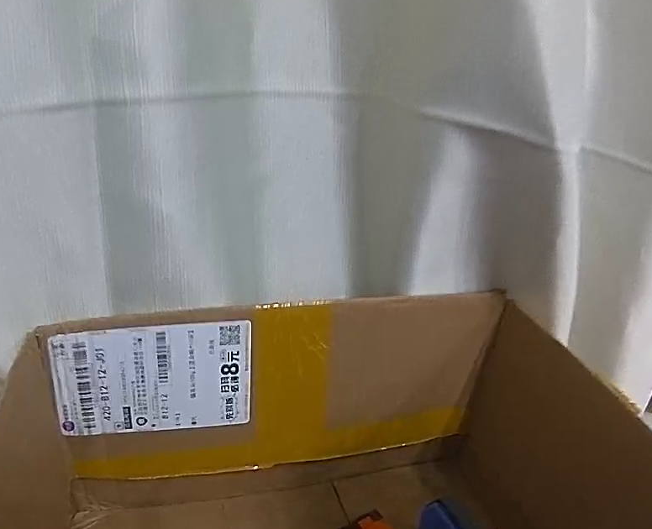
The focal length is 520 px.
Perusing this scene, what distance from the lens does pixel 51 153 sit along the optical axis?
225 millimetres

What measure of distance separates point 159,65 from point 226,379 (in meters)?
0.195

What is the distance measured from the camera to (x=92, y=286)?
0.272 m

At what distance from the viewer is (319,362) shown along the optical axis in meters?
0.341

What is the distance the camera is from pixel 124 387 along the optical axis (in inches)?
11.62

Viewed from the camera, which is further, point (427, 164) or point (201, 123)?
point (427, 164)

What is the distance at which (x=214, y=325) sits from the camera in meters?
0.307

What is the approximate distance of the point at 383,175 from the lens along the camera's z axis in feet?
1.091

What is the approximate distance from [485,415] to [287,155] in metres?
0.250

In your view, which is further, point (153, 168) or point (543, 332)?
point (543, 332)

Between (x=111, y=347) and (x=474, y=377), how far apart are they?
274mm

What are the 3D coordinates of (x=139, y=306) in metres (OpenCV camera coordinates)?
(-0.111, 0.024, 0.295)

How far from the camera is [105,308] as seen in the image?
28.3cm

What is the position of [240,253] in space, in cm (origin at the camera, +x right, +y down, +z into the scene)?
(-5.3, -0.7, 32.1)

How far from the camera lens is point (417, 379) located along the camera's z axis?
37.5 centimetres

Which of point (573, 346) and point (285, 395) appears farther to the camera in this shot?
point (573, 346)

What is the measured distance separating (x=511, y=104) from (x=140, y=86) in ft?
0.665
